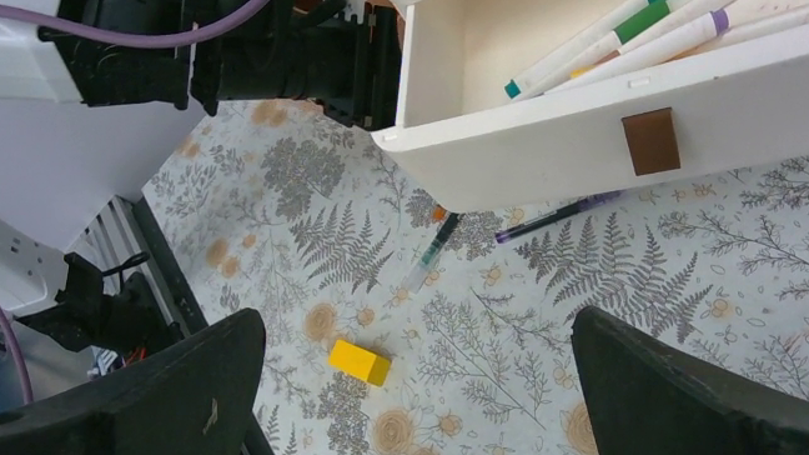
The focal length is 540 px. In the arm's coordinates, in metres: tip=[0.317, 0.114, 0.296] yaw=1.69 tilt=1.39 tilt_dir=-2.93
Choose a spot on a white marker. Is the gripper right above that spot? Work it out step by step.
White marker: at (708, 25)
Where the gripper would land: (622, 451)
Error right in the picture ≈ 0.106 m
Error up in the picture ≈ 0.164 m
Picture right, in the arm's axes = (cos(yaw), sin(yaw)) = (cos(1.69), sin(1.69)) = (-0.119, 0.993)
Picture up, in the arm's axes = (-sin(yaw), cos(yaw)) = (-0.993, -0.119)
Move = error right × picture right + error up × picture up = 0.106 × (-0.119, 0.993) + 0.164 × (-0.993, -0.119) = (-0.175, 0.086) m
Target = tip + move = (0.317, 0.114) + (-0.175, 0.086) = (0.142, 0.200) m
Length of the move = √((-0.175)² + 0.086²) = 0.195 m
Lined up (within 0.02 m)? 0.195 ≥ 0.02, so no
